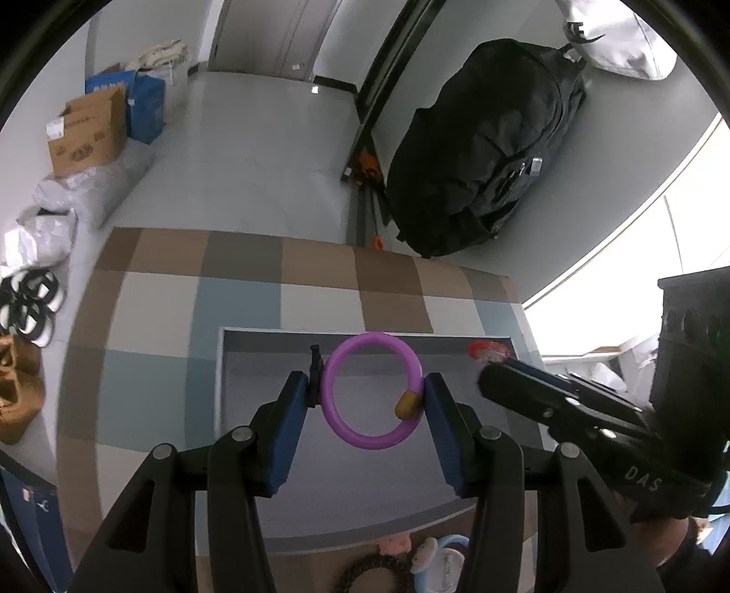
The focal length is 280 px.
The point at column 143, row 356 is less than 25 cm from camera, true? Yes.
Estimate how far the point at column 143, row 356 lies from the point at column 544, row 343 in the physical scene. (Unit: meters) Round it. 0.80 m
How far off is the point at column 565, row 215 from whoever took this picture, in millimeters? Maybe 328 mm.
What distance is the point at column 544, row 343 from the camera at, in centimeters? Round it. About 64 cm.
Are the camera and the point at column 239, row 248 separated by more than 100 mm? Yes.
